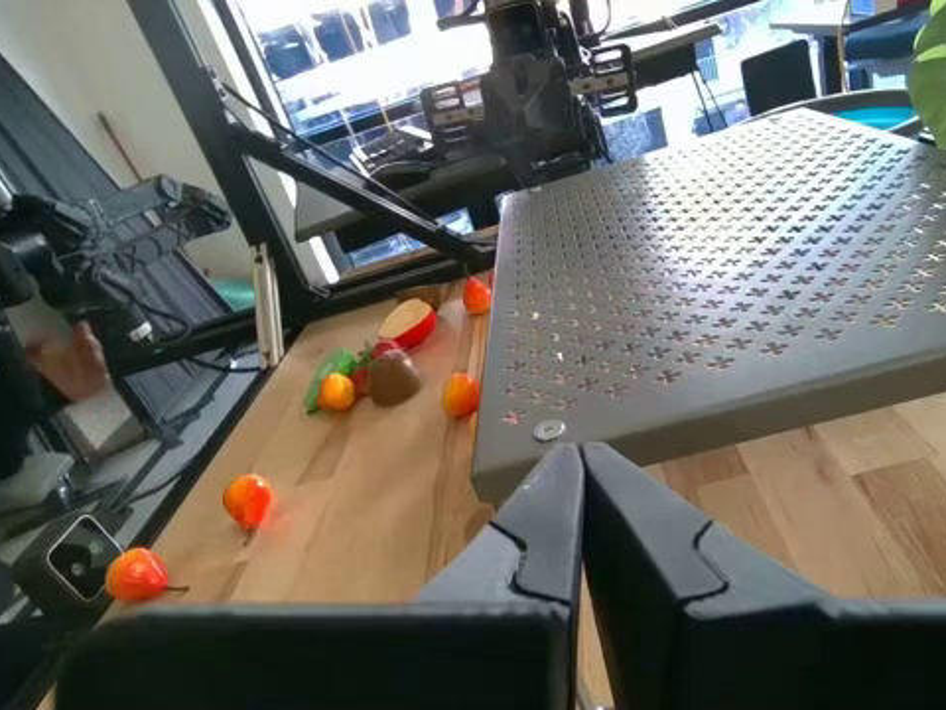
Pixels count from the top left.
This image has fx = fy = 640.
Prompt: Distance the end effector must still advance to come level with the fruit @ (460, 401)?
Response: 0.336 meters

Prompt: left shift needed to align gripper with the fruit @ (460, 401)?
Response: yes

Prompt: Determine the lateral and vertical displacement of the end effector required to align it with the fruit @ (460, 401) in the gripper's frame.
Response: left: 0.062 meters, down: 0.143 meters

